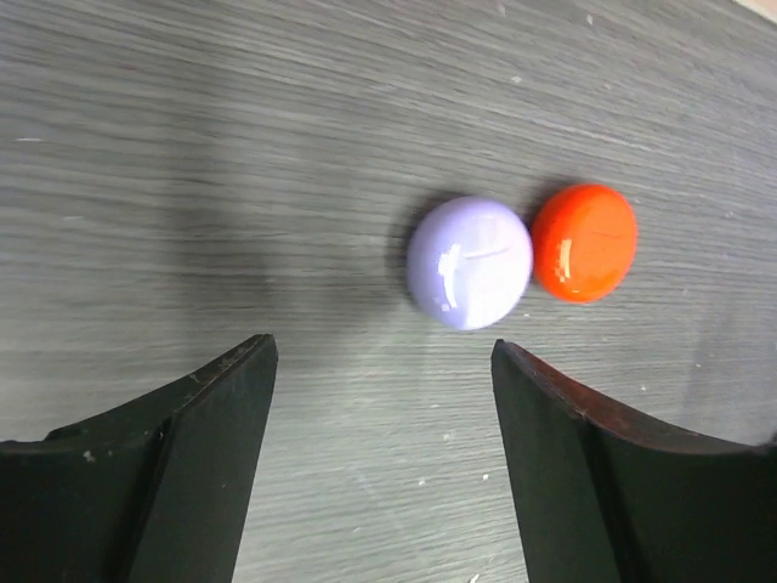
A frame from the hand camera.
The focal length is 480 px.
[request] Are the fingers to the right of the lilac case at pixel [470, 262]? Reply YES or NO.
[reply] NO.
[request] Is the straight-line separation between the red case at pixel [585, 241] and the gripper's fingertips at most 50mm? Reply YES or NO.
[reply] NO.
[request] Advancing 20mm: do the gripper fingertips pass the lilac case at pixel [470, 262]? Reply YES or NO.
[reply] NO.
